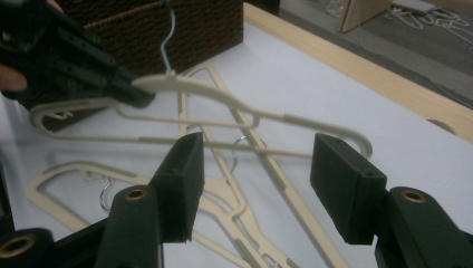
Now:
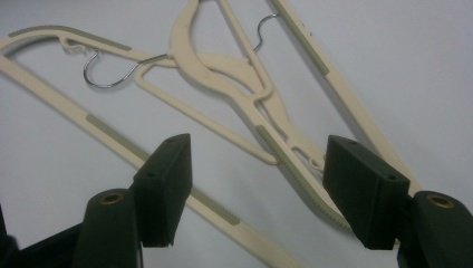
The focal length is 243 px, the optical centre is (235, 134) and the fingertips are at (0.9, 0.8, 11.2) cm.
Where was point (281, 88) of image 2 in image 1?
[253, 203]
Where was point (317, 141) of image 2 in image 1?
[281, 247]
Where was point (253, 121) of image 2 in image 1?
[232, 235]
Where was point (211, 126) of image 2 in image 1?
[201, 241]
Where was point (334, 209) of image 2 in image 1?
out of view
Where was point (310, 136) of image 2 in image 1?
[276, 243]
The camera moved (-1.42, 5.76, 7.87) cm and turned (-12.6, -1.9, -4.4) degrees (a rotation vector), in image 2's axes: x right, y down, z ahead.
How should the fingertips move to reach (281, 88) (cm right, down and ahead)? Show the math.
In image 1: (253, 203)
Lens distortion: small
With the camera's turn undone = (253, 203) rotated by (12.6, 1.9, 4.4) degrees = (257, 149)
Parallax in y = 149 − 88 = 61 px
Pixels from centre = 149 − 134 = 15 px
Depth = (focal length × move down − pixels from centre × move ahead) ÷ parallax = (243 × 5.76 − 15 × 7.87) ÷ 61 = (1399.68 − 118.05) ÷ 61 = 1281.63 ÷ 61 = 21.0 cm
Right of the camera = (x − centre x) × depth ÷ focal length = (281 − 235) × 21.0 ÷ 243 = 4.0 cm
Down from the camera = (y − centre y) × depth ÷ focal length = (88 − 134) × 21.0 ÷ 243 = -4.0 cm
Offset = (right, down, depth) − fingertips = (4.0, -4.0, 21.0) − (0.9, 0.8, 11.2) = (3.1, -4.8, 9.8) cm
Between the fingers? no
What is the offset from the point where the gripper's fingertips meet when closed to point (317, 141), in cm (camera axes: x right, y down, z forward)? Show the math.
In image 1: (281, 247)
Lens distortion: small
With the camera's turn undone = (281, 247) rotated by (12.6, 1.9, 4.4) degrees = (279, 191)
Parallax in y = 191 − 141 = 50 px
Pixels from centre = 191 − 134 = 57 px
Depth = (focal length × move down − pixels from centre × move ahead) ÷ parallax = (243 × 5.76 − 57 × 7.87) ÷ 50 = (1399.68 − 448.59) ÷ 50 = 951.09 ÷ 50 = 19.0 cm
Right of the camera = (x − centre x) × depth ÷ focal length = (317 − 235) × 19.0 ÷ 243 = 6.4 cm
Down from the camera = (y − centre y) × depth ÷ focal length = (141 − 134) × 19.0 ÷ 243 = 0.5 cm
Offset = (right, down, depth) − fingertips = (6.4, 0.5, 19.0) − (0.9, 0.8, 11.2) = (5.5, -0.3, 7.8) cm
Between the fingers? no
